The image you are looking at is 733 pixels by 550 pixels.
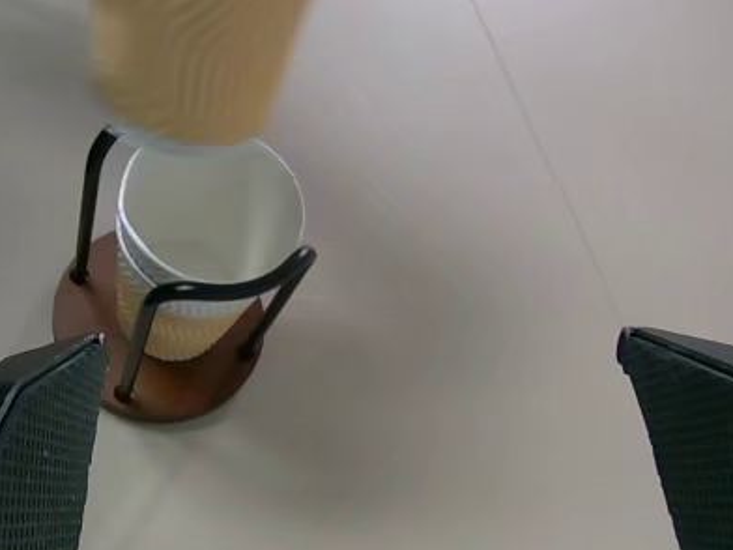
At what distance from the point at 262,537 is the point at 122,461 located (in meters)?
0.074

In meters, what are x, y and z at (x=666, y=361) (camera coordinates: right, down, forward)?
(0.038, 0.011, 0.098)

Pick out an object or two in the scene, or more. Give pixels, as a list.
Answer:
- cup [197,238]

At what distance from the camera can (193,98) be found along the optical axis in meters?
0.196

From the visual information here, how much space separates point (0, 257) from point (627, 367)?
0.323m

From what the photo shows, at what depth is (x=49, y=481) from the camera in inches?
3.10

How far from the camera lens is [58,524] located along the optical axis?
8.1cm

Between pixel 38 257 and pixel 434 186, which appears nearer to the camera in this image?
pixel 38 257

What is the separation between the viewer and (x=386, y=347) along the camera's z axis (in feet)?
1.353

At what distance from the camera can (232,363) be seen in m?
0.361

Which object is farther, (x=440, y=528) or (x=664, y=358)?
(x=440, y=528)

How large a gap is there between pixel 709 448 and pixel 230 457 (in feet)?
0.950

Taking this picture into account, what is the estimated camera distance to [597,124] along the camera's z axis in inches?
22.42

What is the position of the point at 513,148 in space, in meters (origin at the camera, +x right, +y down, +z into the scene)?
(0.101, -0.088, 0.524)

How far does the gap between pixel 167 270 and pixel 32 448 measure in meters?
0.180

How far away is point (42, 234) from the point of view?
14.17 inches

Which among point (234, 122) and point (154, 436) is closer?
point (234, 122)

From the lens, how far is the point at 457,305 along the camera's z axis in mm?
446
